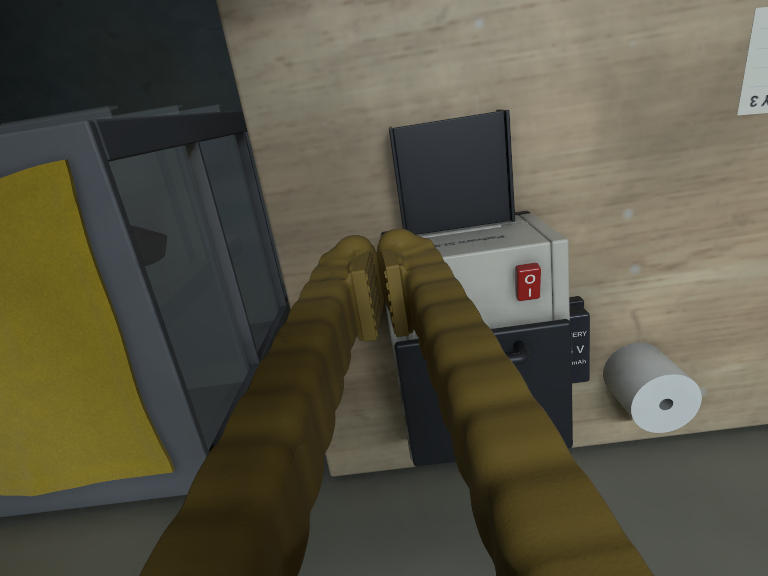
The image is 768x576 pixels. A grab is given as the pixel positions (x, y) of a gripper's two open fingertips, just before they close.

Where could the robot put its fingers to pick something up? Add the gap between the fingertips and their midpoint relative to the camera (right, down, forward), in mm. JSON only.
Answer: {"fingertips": [[611, 412], [685, 357]], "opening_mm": 82, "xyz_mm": [244, 90, 447]}

